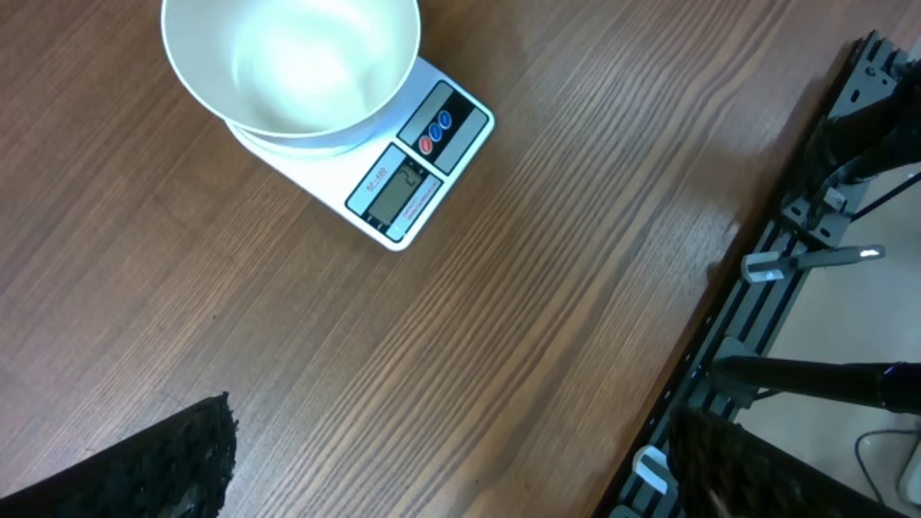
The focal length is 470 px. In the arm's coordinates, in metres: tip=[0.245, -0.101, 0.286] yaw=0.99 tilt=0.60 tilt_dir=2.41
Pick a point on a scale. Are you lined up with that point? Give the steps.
Scale: at (384, 182)
Going straight down, the gripper lands at: (421, 349)
Gap right in the picture ≈ -0.034 m
Gap up in the picture ≈ 0.137 m
Picture right, in the arm's axes = (cos(yaw), sin(yaw)) = (cos(0.99), sin(0.99)) = (0.549, 0.836)
Picture up, in the arm's axes = (-sin(yaw), cos(yaw)) = (-0.836, 0.549)
Move = gap right × picture right + gap up × picture up = -0.034 × (0.549, 0.836) + 0.137 × (-0.836, 0.549) = (-0.133, 0.047) m
New position = tip + move = (0.245, -0.101) + (-0.133, 0.047) = (0.112, -0.054) m
Length of the move = √((-0.133)² + 0.047²) = 0.141 m
Lined up (within 0.02 m)? 0.141 ≥ 0.02, so no
